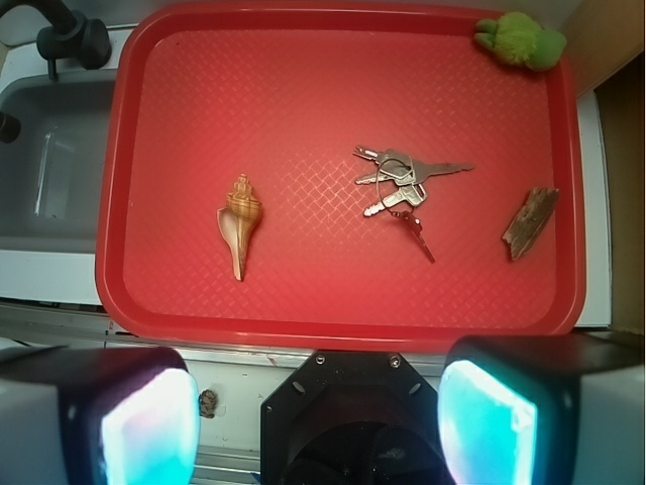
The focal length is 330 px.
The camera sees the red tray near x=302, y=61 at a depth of 0.30m.
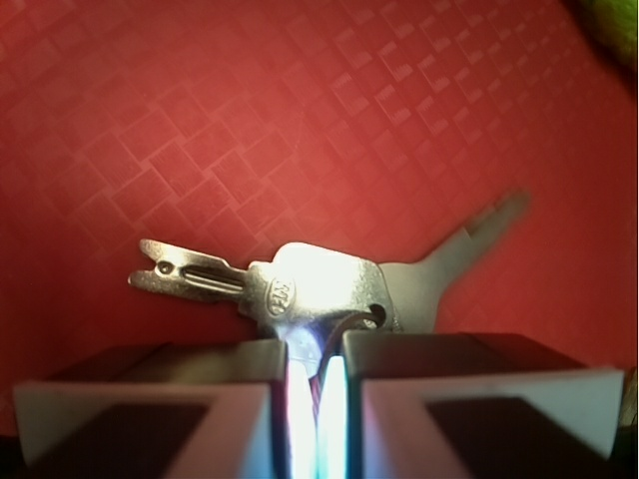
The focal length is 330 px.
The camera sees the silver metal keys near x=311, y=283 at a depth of 0.08m.
